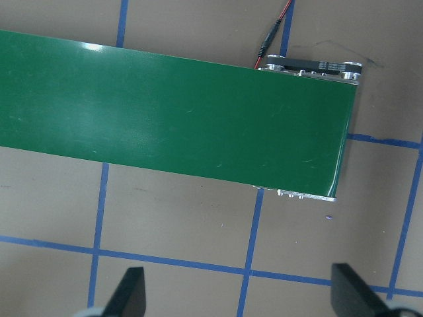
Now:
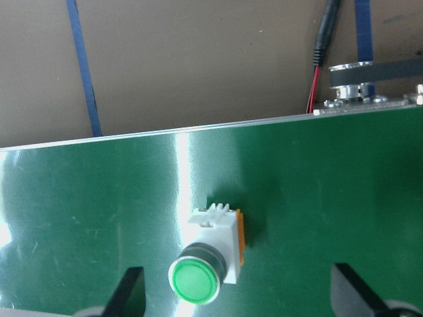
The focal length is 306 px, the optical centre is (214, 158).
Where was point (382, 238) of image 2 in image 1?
[273, 133]
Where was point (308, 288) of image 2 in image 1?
[236, 155]
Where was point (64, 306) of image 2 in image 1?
[76, 153]
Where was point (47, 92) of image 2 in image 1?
[89, 19]
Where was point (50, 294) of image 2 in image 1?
[67, 144]
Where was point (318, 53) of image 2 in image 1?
[261, 50]
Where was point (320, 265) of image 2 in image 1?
[244, 143]
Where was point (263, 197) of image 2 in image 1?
[226, 103]
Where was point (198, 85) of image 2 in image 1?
[195, 47]
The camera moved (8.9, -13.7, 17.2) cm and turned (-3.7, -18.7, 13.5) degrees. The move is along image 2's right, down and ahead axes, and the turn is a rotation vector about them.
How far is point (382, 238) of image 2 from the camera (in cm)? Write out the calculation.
Match in image 1: (273, 133)
Lens distortion: small
Without the rotation = (273, 133) rotated by (3.7, 18.7, -13.5) degrees = (377, 81)
Disparity in y = 81 - 238 = -157 px
Pixels from centre = 81 - 158 = -77 px
Depth = (focal length * move down - pixels from centre * move ahead) / disparity = (306 * (-13.7) - (-77) * 17.2) / (-157) = (-4192.2 - (-1324.4)) / (-157) = -2867.8 / (-157) = 18.3 cm
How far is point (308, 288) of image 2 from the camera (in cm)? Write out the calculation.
Match in image 1: (236, 155)
Lens distortion: small
Without the rotation = (236, 155) rotated by (3.7, 18.7, -13.5) degrees = (338, 116)
Disparity in y = 116 - 288 = -172 px
Pixels from centre = 116 - 158 = -42 px
Depth = (focal length * move down - pixels from centre * move ahead) / disparity = (306 * (-13.7) - (-42) * 17.2) / (-172) = (-4192.2 - (-722.4)) / (-172) = -3469.8 / (-172) = 20.2 cm
